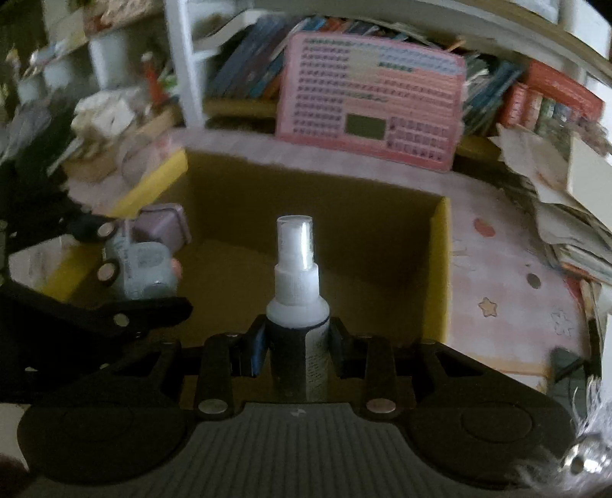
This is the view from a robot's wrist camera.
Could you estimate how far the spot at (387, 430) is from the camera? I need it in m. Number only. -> 0.05
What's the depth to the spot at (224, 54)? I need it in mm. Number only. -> 515
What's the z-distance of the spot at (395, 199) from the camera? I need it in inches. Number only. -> 8
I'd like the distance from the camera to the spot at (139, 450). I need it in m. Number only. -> 0.04
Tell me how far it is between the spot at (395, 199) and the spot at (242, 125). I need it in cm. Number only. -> 51
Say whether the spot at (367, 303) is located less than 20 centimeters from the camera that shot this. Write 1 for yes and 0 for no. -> 0
